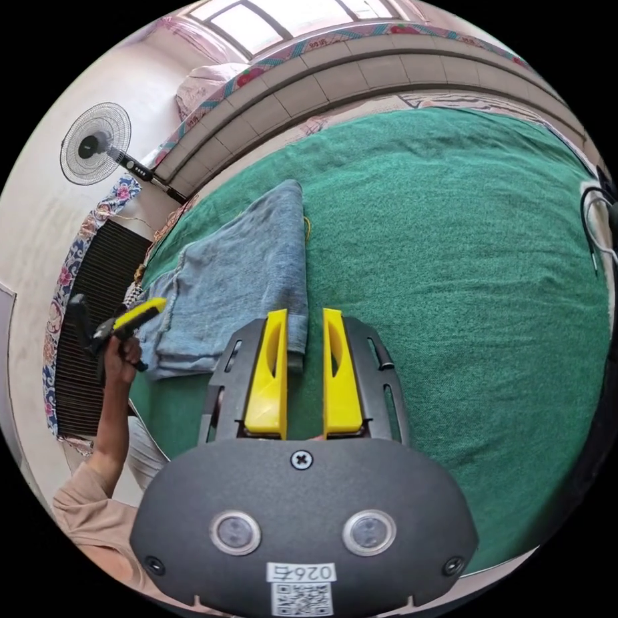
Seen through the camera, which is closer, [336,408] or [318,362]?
[336,408]

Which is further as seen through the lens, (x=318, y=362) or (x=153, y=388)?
(x=153, y=388)

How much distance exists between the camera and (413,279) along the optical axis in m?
0.16

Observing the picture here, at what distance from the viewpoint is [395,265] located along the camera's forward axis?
170mm

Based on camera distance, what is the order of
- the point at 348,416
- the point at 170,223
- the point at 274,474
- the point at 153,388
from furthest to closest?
1. the point at 170,223
2. the point at 153,388
3. the point at 348,416
4. the point at 274,474

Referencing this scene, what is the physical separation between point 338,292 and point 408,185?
0.17 m

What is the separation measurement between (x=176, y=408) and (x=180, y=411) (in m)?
0.02

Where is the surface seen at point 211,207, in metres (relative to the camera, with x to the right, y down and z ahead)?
(-0.288, -0.307, 0.473)

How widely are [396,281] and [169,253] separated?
806mm

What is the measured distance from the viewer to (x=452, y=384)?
114mm

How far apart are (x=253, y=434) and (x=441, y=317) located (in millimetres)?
159

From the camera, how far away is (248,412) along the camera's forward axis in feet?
0.20

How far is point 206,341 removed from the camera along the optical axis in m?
0.26

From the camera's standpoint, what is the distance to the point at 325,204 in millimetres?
244

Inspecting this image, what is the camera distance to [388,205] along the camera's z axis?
193mm

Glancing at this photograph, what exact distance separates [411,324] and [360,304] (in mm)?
52

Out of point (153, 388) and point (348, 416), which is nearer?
point (348, 416)

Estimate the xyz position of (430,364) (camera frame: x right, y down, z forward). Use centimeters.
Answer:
(9.8, 4.4, 12.9)

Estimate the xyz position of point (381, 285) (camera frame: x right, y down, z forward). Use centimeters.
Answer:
(6.9, -2.3, 17.2)

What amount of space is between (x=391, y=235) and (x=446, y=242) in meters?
0.06

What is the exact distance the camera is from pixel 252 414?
0.06 m

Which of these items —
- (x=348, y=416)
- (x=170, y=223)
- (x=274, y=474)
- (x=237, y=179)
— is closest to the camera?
(x=274, y=474)

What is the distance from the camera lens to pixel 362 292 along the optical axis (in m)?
0.18
